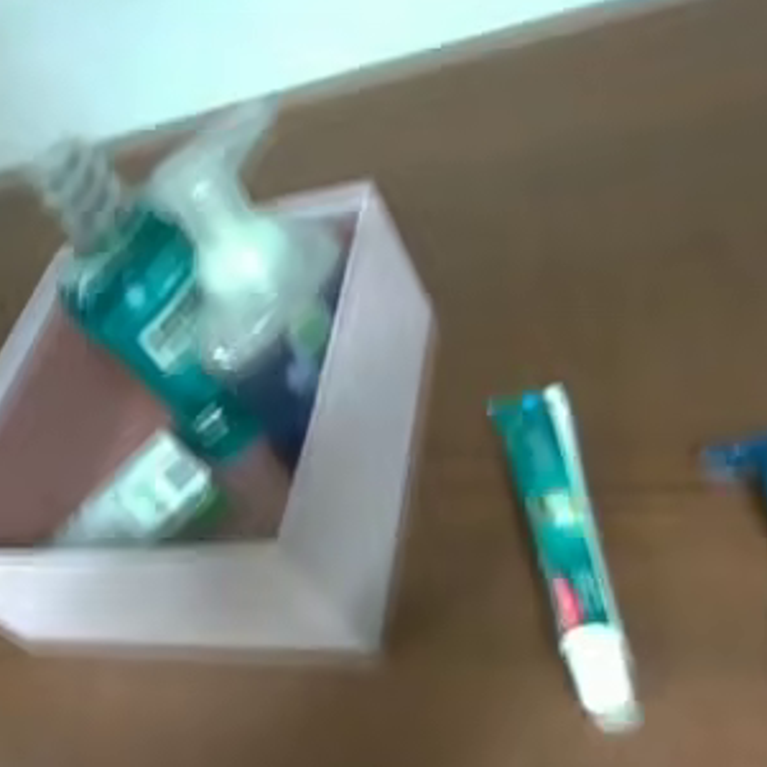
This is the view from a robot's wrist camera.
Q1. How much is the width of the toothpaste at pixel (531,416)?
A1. 0.9 inches

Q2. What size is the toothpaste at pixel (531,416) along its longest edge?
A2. 5.7 inches

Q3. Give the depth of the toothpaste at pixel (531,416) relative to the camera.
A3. 14.6 inches

